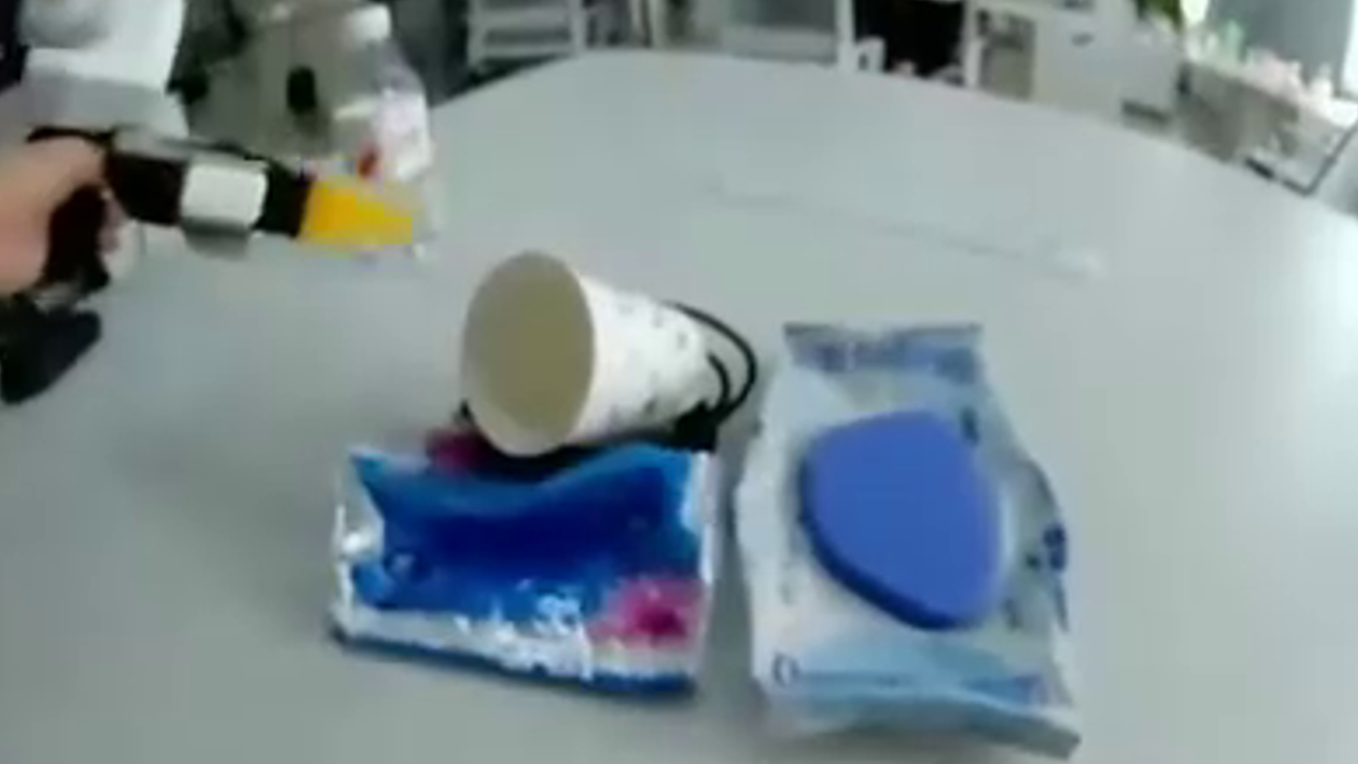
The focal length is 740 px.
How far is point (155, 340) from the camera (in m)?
0.446
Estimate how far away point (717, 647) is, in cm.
23.4
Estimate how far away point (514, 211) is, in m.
0.529
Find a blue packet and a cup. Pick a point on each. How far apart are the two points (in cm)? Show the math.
Blue packet: at (521, 563), depth ≈ 25.4 cm
Cup: at (581, 354), depth ≈ 24.3 cm
Offset in the image plane ≈ 7.3 cm
Depth offset = 25.4 − 24.3 = 1.1 cm
Distance = √(offset in the image plane² + depth offset²) = √(7.3² + 1.1²) = 7.4 cm
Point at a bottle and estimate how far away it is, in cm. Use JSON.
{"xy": [382, 99], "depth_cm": 40.1}
